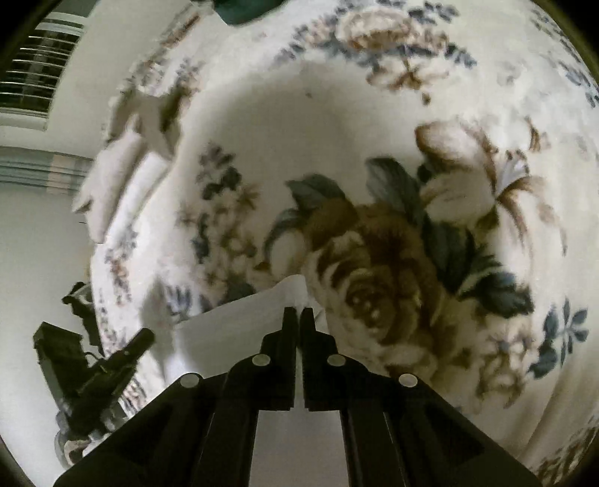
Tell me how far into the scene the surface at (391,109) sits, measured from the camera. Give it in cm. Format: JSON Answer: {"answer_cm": 10.0}
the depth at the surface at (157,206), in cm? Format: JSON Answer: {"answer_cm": 17.9}
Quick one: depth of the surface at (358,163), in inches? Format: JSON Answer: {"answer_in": 4.3}
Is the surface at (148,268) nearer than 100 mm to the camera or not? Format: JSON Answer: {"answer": false}
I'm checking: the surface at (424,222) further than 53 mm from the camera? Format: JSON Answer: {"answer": true}
